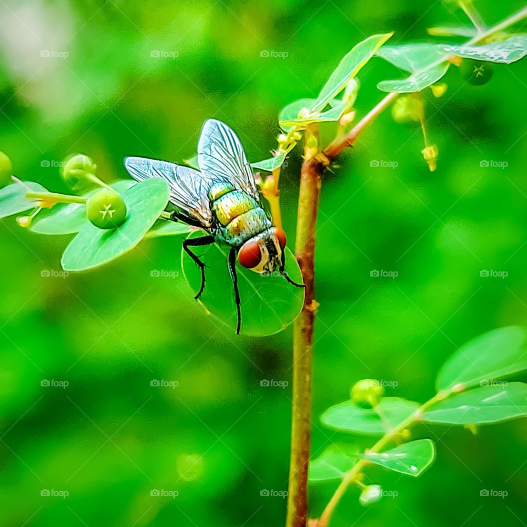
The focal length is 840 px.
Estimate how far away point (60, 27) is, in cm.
7.7
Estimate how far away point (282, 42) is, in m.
0.076
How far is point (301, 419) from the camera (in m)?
0.056
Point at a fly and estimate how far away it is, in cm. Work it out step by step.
Pixel: (220, 205)
Edges: (198, 142), (296, 285)
Apparent span = sqrt((296 - 198)^2 + (285 - 142)^2) = 173 px
Actual span: about 1.2 cm
Depth = focal length * actual span / apparent span = 840 * 1.2 / 173 = 5.8 cm
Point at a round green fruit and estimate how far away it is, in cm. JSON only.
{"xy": [106, 209], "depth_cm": 5.0}
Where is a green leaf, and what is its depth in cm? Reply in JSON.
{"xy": [253, 290], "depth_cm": 5.6}
